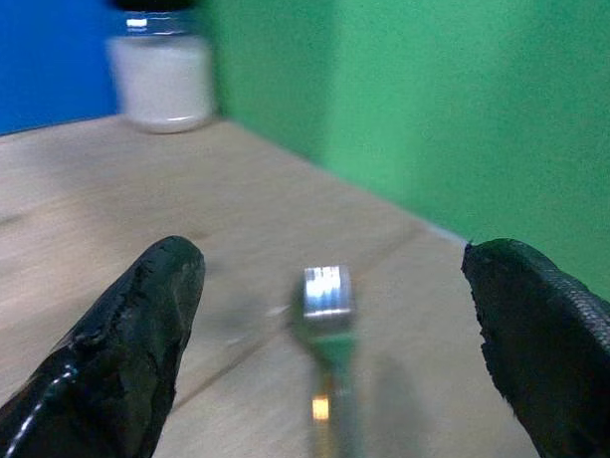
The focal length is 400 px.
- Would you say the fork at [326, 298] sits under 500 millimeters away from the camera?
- Yep.
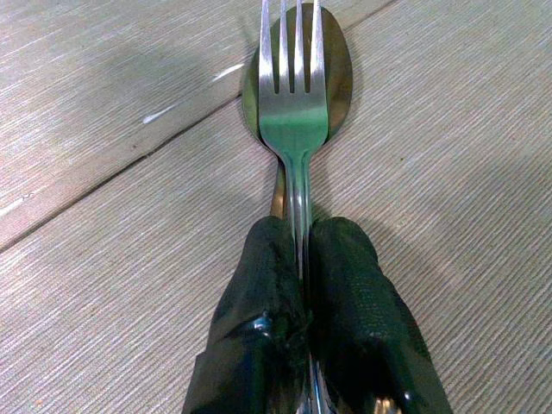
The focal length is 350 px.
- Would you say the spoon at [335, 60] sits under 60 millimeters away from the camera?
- Nope.
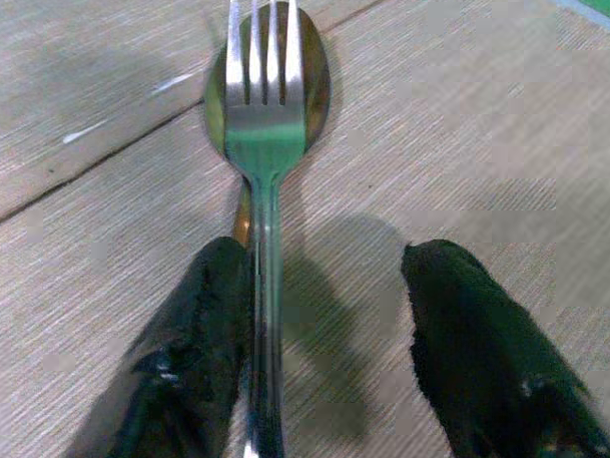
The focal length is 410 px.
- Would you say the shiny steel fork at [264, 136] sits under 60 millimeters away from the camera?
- Nope.
